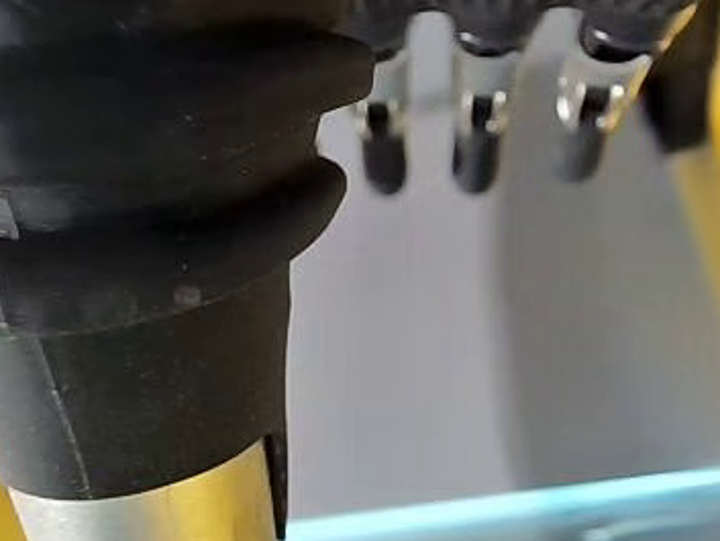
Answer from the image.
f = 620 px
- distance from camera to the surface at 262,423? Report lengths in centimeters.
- Looking through the camera, the surface at 262,423 is about 9.2 cm away.
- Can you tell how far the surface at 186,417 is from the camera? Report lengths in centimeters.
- The range from the camera to the surface at 186,417 is 7.6 cm.
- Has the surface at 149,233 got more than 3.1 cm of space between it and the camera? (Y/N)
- Y.
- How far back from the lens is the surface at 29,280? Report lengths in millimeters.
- The surface at 29,280 has a depth from the camera of 59 mm.
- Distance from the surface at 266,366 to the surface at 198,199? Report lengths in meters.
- Measured point to point, the surface at 198,199 and the surface at 266,366 are 0.034 m apart.
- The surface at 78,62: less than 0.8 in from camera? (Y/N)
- N.
